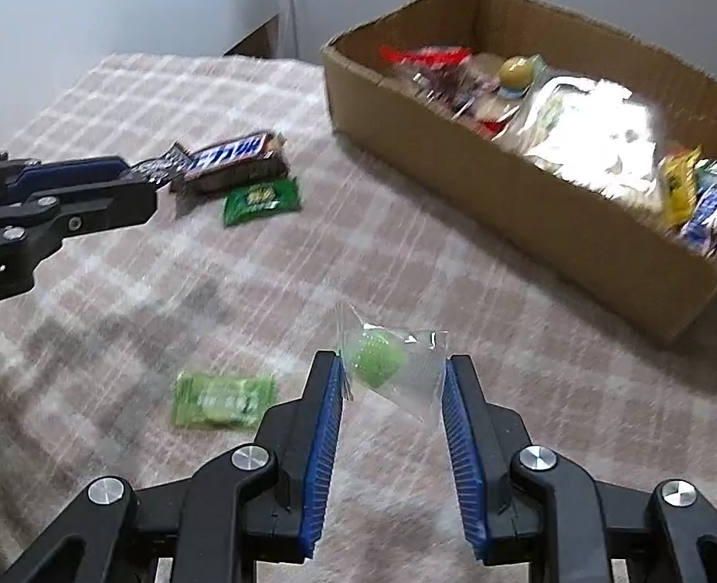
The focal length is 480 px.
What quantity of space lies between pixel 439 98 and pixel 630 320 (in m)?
0.162

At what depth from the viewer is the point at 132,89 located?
0.389 m

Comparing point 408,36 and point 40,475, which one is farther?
point 408,36

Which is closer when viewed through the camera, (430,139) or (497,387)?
(497,387)

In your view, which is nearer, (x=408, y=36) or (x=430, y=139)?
(x=430, y=139)

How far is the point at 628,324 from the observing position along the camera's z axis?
7.99 inches

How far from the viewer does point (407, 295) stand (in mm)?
228

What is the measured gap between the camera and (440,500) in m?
0.168

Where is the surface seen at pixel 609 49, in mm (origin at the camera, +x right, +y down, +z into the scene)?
(175, -167, 269)

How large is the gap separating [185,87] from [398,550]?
387 millimetres

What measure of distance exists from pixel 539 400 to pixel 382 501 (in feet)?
0.255

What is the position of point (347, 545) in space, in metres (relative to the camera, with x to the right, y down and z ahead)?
(-0.005, 0.096, 0.161)

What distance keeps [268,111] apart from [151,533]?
32.0 cm

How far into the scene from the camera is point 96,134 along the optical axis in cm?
35.0

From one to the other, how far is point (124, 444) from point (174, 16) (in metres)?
0.608

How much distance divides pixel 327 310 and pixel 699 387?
0.603ft

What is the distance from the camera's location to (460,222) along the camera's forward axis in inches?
9.94

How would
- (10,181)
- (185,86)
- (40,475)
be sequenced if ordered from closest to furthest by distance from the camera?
(10,181) → (40,475) → (185,86)

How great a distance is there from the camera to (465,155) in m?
0.216

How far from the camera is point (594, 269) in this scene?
0.649 feet

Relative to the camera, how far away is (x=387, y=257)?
0.244 m

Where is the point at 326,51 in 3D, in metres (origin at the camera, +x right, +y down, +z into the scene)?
(-0.020, -0.140, 0.254)

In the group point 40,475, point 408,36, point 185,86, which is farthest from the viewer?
point 185,86
